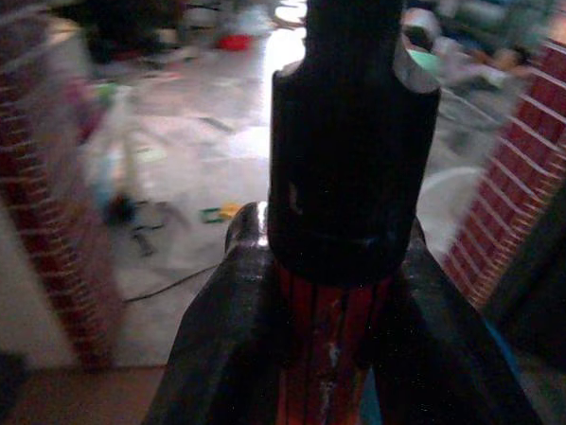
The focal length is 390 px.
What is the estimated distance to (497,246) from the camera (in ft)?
2.813

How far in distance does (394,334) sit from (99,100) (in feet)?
3.807

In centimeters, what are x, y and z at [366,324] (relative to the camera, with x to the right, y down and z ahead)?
(1.5, 2.0, 6.7)

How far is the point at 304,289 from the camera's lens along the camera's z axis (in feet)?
0.211

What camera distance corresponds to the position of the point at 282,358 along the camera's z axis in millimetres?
71

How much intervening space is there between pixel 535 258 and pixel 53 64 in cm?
100.7

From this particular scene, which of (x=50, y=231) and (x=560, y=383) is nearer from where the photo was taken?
(x=50, y=231)

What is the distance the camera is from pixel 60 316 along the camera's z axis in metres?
0.759

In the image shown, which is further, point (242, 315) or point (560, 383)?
point (560, 383)

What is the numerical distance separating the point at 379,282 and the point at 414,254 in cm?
1.1

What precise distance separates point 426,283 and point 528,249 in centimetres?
90.2

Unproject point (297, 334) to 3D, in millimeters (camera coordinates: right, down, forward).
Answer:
(3, 22, 71)

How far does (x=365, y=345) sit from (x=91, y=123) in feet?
3.229

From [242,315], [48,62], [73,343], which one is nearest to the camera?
[242,315]

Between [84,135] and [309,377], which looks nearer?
[309,377]

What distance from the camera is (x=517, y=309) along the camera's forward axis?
3.095 feet

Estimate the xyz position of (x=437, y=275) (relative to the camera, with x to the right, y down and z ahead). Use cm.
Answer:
(2.6, 1.1, 6.5)

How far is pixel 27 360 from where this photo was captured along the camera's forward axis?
2.848 ft

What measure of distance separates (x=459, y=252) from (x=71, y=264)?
2.923 ft

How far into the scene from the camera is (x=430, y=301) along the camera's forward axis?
0.059 metres

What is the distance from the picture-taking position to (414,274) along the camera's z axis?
0.064 metres

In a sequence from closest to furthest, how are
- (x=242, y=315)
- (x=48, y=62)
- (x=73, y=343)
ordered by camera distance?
(x=242, y=315) → (x=48, y=62) → (x=73, y=343)

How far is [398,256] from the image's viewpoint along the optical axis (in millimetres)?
62
